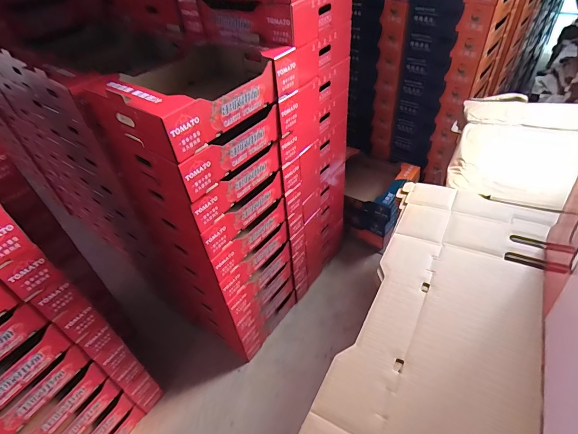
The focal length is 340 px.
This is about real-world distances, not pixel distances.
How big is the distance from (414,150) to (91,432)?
160.4 cm

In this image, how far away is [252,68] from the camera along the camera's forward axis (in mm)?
985

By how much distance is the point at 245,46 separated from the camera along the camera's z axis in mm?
933

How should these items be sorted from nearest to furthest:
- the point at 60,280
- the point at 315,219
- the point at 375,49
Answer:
the point at 60,280
the point at 315,219
the point at 375,49

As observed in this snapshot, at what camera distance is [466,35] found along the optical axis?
120.6cm

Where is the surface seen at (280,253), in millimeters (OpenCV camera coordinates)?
(-30, 126, 1197)

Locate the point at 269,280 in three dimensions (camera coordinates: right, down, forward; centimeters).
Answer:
(-6.9, 22.3, 121.1)

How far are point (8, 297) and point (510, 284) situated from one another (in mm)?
956

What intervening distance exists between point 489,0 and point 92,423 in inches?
70.17

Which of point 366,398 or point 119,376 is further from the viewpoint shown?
point 119,376

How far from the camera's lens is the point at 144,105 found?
0.66 metres

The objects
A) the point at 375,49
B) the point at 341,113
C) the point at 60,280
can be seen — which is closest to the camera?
the point at 60,280

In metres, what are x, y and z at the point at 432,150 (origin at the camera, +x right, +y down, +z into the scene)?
(0.635, -0.293, 1.526)

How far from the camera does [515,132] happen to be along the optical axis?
0.97 meters

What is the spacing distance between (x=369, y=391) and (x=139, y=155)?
67.3 cm

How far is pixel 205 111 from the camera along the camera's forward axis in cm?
69.3

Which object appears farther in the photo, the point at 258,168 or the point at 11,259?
the point at 258,168

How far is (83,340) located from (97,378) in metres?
0.16

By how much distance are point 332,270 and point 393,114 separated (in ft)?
2.55

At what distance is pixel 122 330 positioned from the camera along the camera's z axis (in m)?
1.31

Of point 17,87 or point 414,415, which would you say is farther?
point 17,87

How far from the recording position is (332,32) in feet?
3.12

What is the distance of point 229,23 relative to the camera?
912 mm
